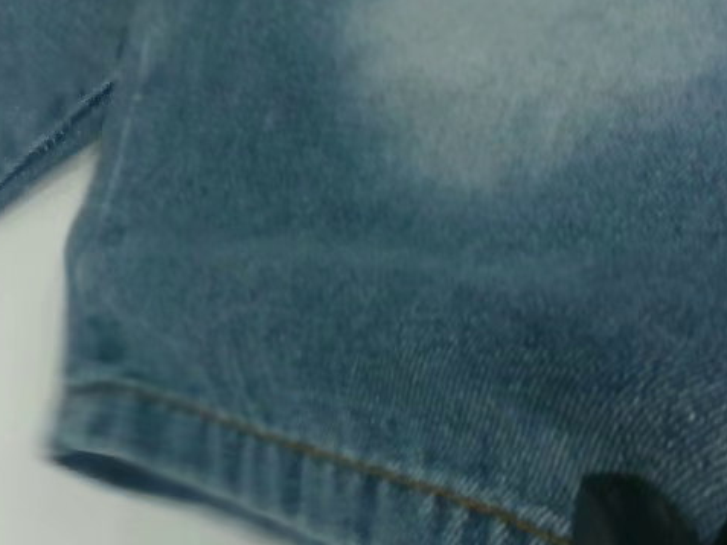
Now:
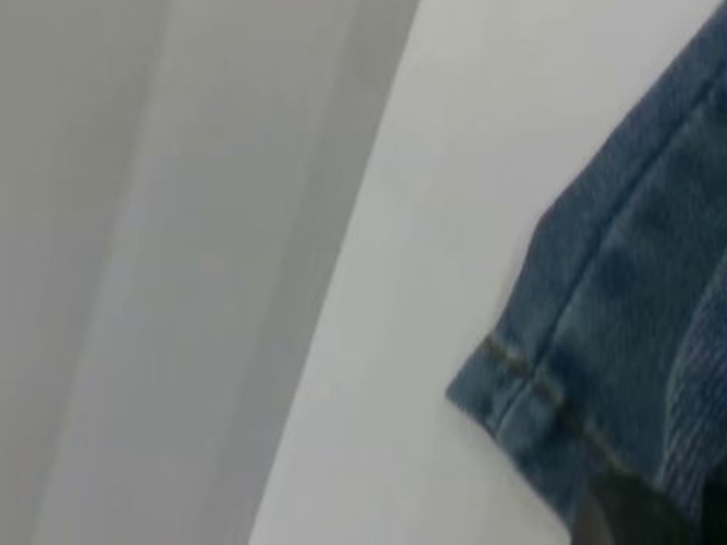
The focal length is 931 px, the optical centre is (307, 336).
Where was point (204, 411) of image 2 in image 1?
out of view
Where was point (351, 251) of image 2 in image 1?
out of view
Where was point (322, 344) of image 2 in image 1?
out of view
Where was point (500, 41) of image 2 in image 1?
out of view
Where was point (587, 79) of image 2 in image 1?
out of view
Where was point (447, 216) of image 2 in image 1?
out of view
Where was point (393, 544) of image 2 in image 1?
out of view
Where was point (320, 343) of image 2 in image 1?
out of view
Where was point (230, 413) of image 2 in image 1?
out of view
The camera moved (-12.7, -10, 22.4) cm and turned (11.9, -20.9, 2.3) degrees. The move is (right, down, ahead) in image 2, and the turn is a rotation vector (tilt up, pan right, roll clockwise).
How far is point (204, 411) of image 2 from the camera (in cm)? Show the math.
In image 1: out of view, so can't triangulate
Depth by eye ≈ 26.8 cm
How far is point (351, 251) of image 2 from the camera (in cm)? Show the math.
In image 1: out of view, so can't triangulate
Depth by eye ≈ 23.9 cm
